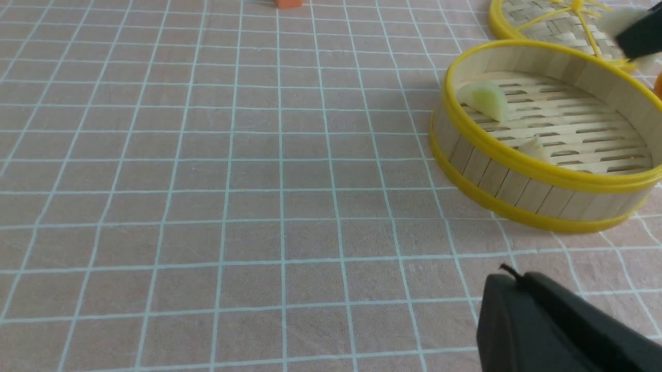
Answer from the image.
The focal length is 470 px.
How do the point at (x=329, y=110) and the point at (x=546, y=256) compare, which is closer to the camera? Answer in a sentence. -> Of the point at (x=546, y=256) and the point at (x=329, y=110), the one nearer the lens is the point at (x=546, y=256).
Judging by depth only, is the point at (x=205, y=302) nearer to the viewer than the point at (x=439, y=122)? -> Yes.
What depth would a depth sensor at the camera report for the point at (x=271, y=184) (millimeters)? Answer in a sentence. -> Looking through the camera, the point at (x=271, y=184) is about 429 millimeters away.
please estimate depth for the steamer at pixel (x=548, y=178)
I need it in millimeters. Answer in a sentence. -> Seen from the camera, the steamer at pixel (x=548, y=178) lies at a depth of 385 millimeters.
distance from the point at (x=439, y=122) to the steamer at pixel (x=548, y=178) (millimeters)? Answer in a sentence. -> Measured in 3D, the distance from the point at (x=439, y=122) to the steamer at pixel (x=548, y=178) is 118 millimeters.
closer one? the point at (x=483, y=66) / the point at (x=310, y=228)
Answer in a sentence. -> The nearer to the camera, of the point at (x=483, y=66) and the point at (x=310, y=228), is the point at (x=310, y=228).
What's the as-the-crow-flies distance from the point at (x=483, y=66) to the point at (x=271, y=184) (millimeters)? Answer in a sentence. -> The segment joining the point at (x=483, y=66) and the point at (x=271, y=184) has a length of 276 millimeters.
